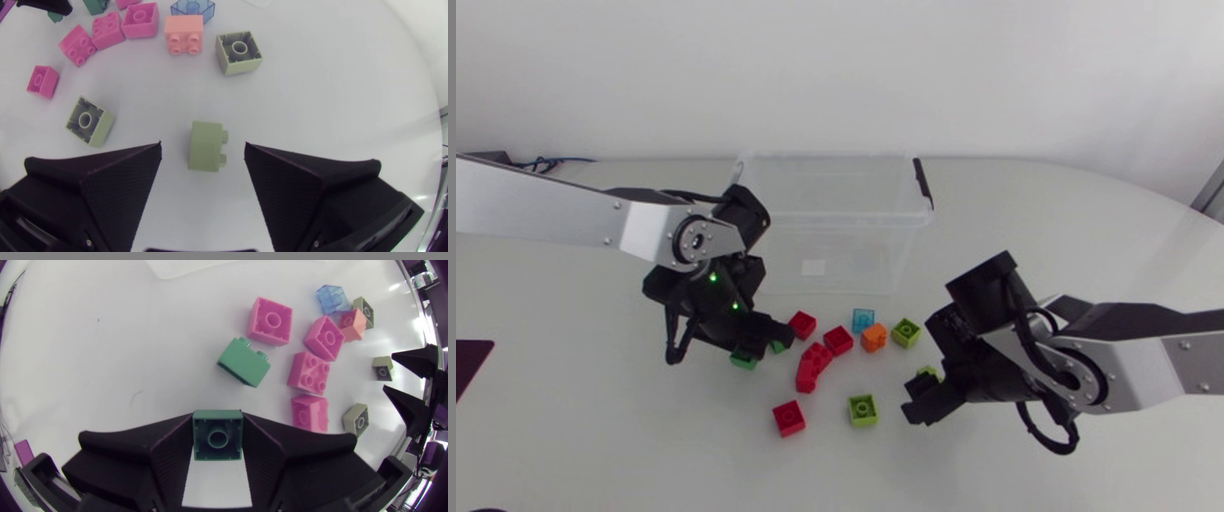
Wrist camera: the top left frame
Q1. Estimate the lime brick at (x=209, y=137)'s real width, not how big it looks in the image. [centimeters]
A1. 2cm

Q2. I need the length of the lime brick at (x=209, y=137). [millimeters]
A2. 31mm

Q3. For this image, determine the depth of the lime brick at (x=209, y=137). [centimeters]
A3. 11cm

